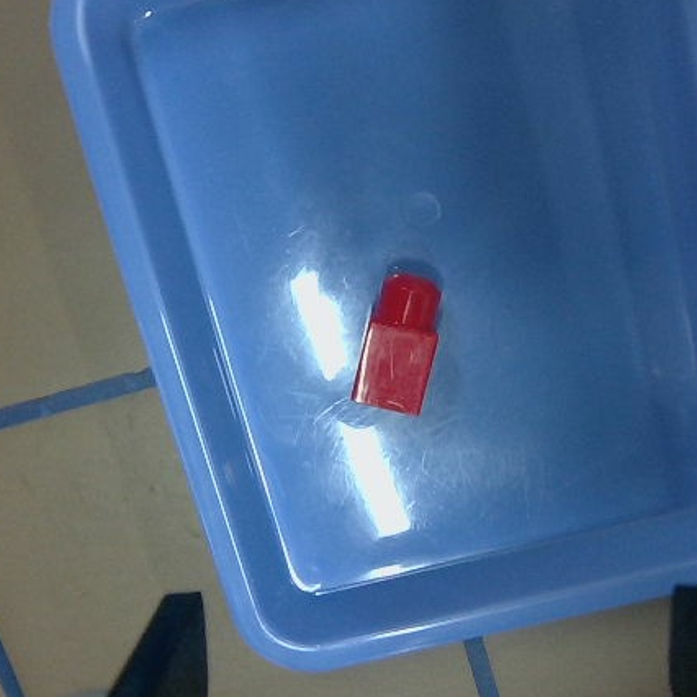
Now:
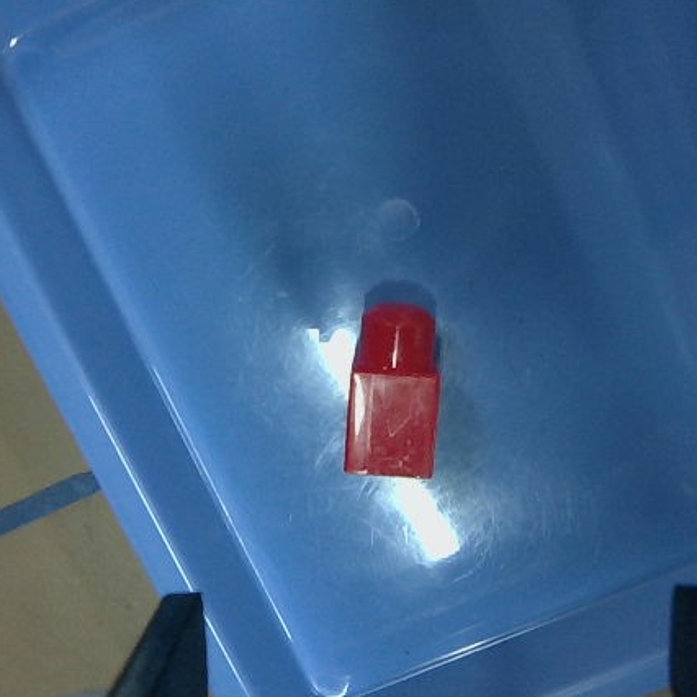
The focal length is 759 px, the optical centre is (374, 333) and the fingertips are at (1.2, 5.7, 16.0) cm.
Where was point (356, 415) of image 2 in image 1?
[367, 357]
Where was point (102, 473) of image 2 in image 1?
[160, 373]
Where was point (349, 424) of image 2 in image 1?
[360, 363]
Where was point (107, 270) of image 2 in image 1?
[184, 211]
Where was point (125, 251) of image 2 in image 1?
[202, 197]
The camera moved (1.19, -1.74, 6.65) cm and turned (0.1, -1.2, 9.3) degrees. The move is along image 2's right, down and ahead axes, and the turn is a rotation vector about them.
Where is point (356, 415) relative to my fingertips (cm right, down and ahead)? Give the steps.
Same point in image 1: (367, 357)
Lens distortion: small
Corrected for the turn = (367, 357) rotated by (-0.1, 1.2, -9.3) degrees = (387, 358)
Disparity in y = 358 − 415 = -57 px
Pixels from centre = 358 − 333 = 25 px
Depth = (focal length × move down − pixels from centre × move ahead) / disparity = (759 × (-1.74) − 25 × 6.65) / (-57) = (-1320.66 − 166.25) / (-57) = -1486.91 / (-57) = 26.1 cm
Right of the camera = (x − centre x) × depth / focal length = (356 − 374) × 26.1 / 759 = -0.6 cm
Down from the camera = (y − centre y) × depth / focal length = (415 − 333) × 26.1 / 759 = 2.8 cm
Offset = (right, down, depth) − fingertips = (-0.6, 2.8, 26.1) − (1.2, 5.7, 16.0) = (-1.8, -2.9, 10.1) cm
Between the fingers? no
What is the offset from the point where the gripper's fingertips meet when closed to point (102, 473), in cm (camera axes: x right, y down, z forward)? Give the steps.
Same point in image 1: (160, 373)
Lens distortion: small
Corrected for the turn = (160, 373) rotated by (-0.1, 1.2, -9.3) degrees = (186, 407)
Disparity in x = 186 − 102 = 84 px
Pixels from centre = 186 − 374 = -188 px
Depth = (focal length × move right − pixels from centre × move ahead) / disparity = (759 × 1.19 − (-188) × 6.65) / 84 = (903.21 − (-1250.2)) / 84 = 2153.41 / 84 = 25.6 cm
Right of the camera = (x − centre x) × depth / focal length = (102 − 374) × 25.6 / 759 = -9.2 cm
Down from the camera = (y − centre y) × depth / focal length = (473 − 333) × 25.6 / 759 = 4.7 cm
Offset = (right, down, depth) − fingertips = (-9.2, 4.7, 25.6) − (1.2, 5.7, 16.0) = (-10.4, -1.0, 9.6) cm
Between the fingers? no
